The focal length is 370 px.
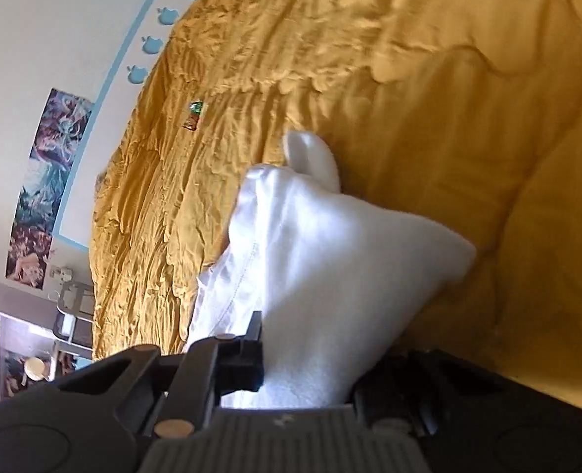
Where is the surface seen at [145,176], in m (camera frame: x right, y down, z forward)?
(-0.616, -0.255, 1.472)

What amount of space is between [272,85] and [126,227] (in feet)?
3.973

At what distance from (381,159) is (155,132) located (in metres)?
1.472

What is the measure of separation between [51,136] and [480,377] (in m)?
2.147

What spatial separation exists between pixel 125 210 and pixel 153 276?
33.67 inches

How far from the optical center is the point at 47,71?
4.904ft

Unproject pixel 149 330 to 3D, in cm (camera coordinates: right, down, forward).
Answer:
(-26.5, 17.7, 64.4)

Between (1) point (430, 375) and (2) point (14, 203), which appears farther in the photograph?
(2) point (14, 203)

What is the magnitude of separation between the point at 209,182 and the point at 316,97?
27.9cm

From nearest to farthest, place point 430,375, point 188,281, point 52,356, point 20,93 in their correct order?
point 430,375
point 188,281
point 20,93
point 52,356

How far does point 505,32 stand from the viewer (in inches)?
5.52

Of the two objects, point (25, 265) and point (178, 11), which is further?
point (25, 265)

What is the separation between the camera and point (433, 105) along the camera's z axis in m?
0.174

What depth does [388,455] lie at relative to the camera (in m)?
0.049

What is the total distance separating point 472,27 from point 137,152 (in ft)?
5.033

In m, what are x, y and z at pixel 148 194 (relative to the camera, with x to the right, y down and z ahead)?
(-0.571, -0.167, 1.409)

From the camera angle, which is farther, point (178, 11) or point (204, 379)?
point (178, 11)

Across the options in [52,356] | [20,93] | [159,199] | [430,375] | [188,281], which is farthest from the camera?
[52,356]

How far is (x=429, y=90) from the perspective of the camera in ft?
0.588

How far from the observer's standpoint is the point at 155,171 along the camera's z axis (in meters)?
1.465

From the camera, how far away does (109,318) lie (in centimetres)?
134.8

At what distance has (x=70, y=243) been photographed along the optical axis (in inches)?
74.89

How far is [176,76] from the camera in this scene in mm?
1421
